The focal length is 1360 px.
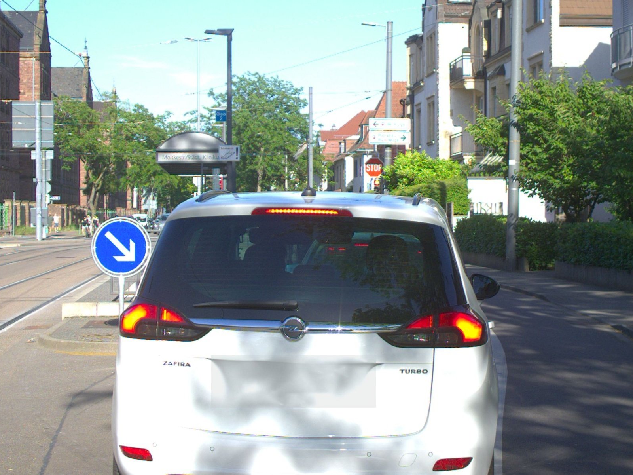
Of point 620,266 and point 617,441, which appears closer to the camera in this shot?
point 617,441

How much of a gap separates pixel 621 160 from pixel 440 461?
82.0 feet

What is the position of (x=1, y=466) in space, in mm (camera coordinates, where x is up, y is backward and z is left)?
(-1376, -8157, 1901)

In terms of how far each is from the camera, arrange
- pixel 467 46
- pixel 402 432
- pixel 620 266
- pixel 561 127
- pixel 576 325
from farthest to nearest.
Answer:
pixel 467 46, pixel 561 127, pixel 620 266, pixel 576 325, pixel 402 432

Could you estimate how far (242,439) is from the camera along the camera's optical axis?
230 inches

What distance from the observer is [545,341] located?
664 inches

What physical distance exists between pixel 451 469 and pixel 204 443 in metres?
1.07

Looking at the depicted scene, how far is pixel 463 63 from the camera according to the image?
66.9 m

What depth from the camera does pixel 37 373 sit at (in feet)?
42.2

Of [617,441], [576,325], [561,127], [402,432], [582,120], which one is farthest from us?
[561,127]

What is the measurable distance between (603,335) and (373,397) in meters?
12.9

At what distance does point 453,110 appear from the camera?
2636 inches

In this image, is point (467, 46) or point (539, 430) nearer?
point (539, 430)

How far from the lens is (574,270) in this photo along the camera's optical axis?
3071cm

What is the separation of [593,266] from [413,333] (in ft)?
78.9

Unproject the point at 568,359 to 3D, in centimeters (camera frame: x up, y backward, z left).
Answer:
(-133, -1492, -276)

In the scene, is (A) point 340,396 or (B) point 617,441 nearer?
(A) point 340,396

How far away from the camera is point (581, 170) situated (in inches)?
1345

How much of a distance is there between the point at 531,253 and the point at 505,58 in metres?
28.2

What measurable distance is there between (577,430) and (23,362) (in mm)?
6163

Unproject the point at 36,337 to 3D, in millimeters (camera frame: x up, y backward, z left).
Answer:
(-1194, -16224, 3359)

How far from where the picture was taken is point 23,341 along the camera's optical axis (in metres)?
15.9

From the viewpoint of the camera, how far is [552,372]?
44.9 feet
